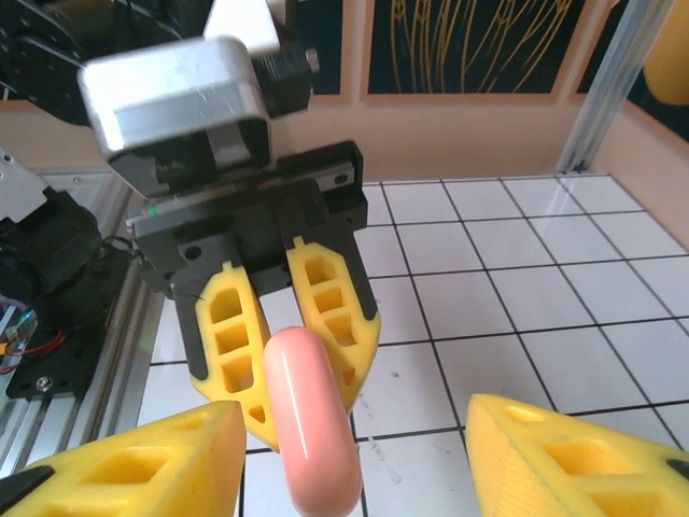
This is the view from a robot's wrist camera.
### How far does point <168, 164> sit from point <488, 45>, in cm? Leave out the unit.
65.5

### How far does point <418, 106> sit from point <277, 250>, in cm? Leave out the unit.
57.8

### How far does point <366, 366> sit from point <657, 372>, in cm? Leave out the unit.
45.2

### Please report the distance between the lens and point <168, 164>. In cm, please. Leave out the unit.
11.3

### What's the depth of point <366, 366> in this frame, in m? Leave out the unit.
0.146

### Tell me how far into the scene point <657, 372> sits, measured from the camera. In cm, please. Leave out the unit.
44.9

